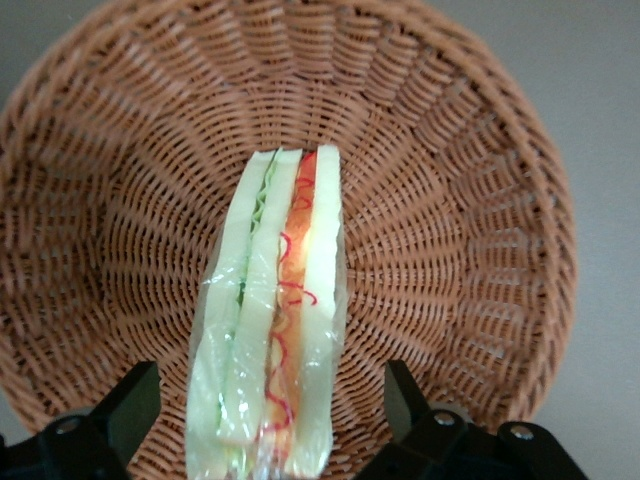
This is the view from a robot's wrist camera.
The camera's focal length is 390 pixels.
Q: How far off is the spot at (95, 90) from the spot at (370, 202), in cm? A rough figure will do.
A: 15 cm
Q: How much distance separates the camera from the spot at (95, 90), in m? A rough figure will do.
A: 0.18 m
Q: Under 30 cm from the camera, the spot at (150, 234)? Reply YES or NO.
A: YES
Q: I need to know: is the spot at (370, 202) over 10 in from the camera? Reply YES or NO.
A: NO
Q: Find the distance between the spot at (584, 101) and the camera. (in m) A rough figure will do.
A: 0.23 m
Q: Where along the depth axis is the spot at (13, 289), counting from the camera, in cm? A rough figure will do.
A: 19 cm
